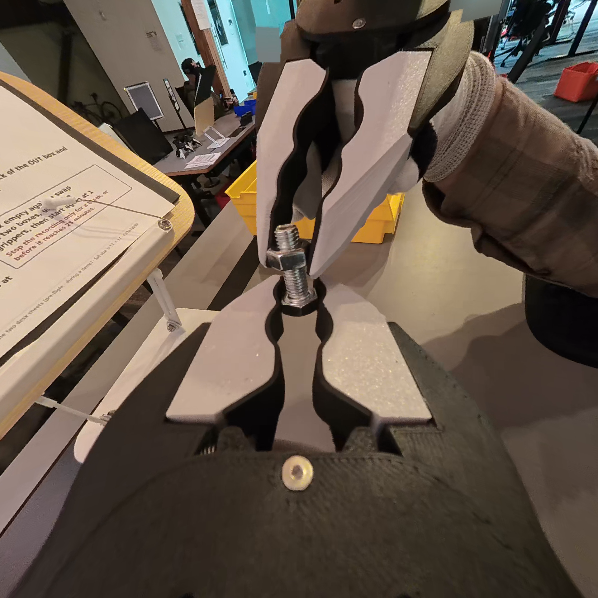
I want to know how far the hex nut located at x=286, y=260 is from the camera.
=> Looks like 9.7 cm.
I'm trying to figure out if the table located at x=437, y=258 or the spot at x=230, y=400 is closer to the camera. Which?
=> Going with the spot at x=230, y=400.
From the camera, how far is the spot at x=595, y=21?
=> Looks like 440.7 cm.
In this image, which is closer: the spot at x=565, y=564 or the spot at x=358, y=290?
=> The spot at x=565, y=564.
